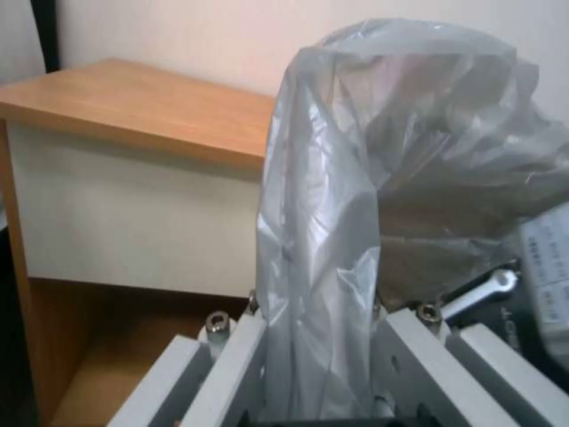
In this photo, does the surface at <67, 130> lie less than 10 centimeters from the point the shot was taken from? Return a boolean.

False

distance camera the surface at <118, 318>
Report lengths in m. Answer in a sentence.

The surface at <118, 318> sits 0.600 meters from the camera.

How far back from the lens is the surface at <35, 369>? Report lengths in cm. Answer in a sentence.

Along the camera's viewing axis, the surface at <35, 369> is 40.2 centimeters out.

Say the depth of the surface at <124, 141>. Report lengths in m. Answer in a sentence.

The range from the camera to the surface at <124, 141> is 0.303 meters.

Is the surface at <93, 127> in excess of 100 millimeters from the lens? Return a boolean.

True

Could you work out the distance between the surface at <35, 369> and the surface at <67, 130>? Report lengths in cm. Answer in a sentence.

Measured point to point, the surface at <35, 369> and the surface at <67, 130> are 28.5 centimeters apart.

